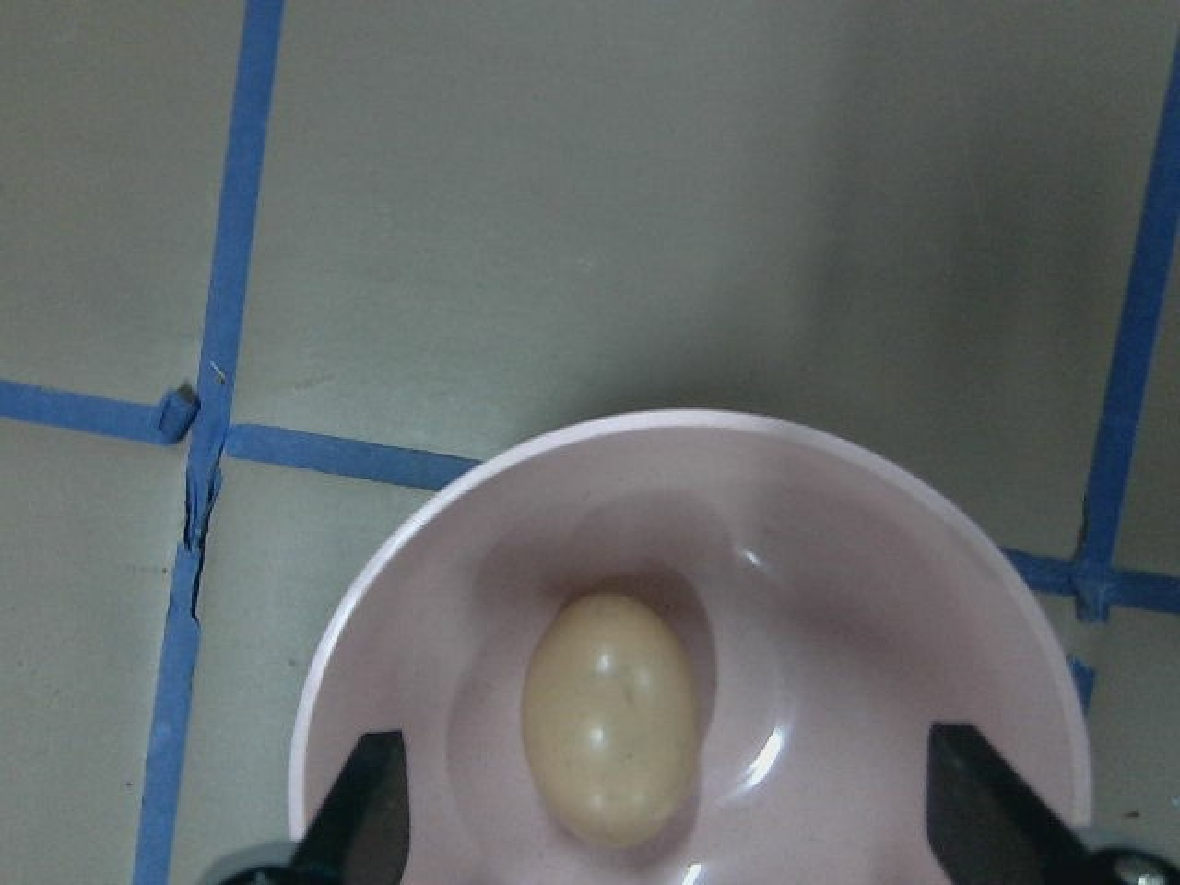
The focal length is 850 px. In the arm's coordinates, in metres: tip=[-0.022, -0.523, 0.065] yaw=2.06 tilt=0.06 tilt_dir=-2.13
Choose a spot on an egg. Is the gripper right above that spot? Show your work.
Egg: pixel (609, 705)
Spot straight below the gripper: (654, 696)
Gap right in the picture ≈ -0.011 m
Gap up in the picture ≈ -0.002 m
Picture right, in the arm's axes = (cos(yaw), sin(yaw)) = (cos(2.06), sin(2.06)) = (-0.470, 0.883)
Picture up, in the arm's axes = (-sin(yaw), cos(yaw)) = (-0.883, -0.470)
Move = gap right · picture right + gap up · picture up = -0.011 · (-0.470, 0.883) + (-0.002) · (-0.883, -0.470) = (0.007, -0.009) m
Goal = tip + move = (-0.022, -0.523) + (0.007, -0.009) = (-0.015, -0.532) m
Distance to move = √(0.007² + (-0.009)²) = 0.011 m
Lined up (within 0.02 m)? 0.011 < 0.02, so yes
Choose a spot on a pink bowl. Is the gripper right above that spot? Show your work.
Pink bowl: pixel (845, 613)
Spot straight below the gripper: (654, 696)
Gap right in the picture ≈ 0.046 m
Gap up in the picture ≈ 0.014 m
Picture right, in the arm's axes = (cos(yaw), sin(yaw)) = (cos(2.06), sin(2.06)) = (-0.470, 0.883)
Picture up, in the arm's axes = (-sin(yaw), cos(yaw)) = (-0.883, -0.470)
Move = gap right · picture right + gap up · picture up = 0.046 · (-0.470, 0.883) + 0.014 · (-0.883, -0.470) = (-0.034, 0.034) m
Goal = tip + move = (-0.022, -0.523) + (-0.034, 0.034) = (-0.056, -0.489) m
Distance to move = √((-0.034)² + 0.034²) = 0.048 m
Lined up (within 0.02 m)? 0.048 ≥ 0.02, so no
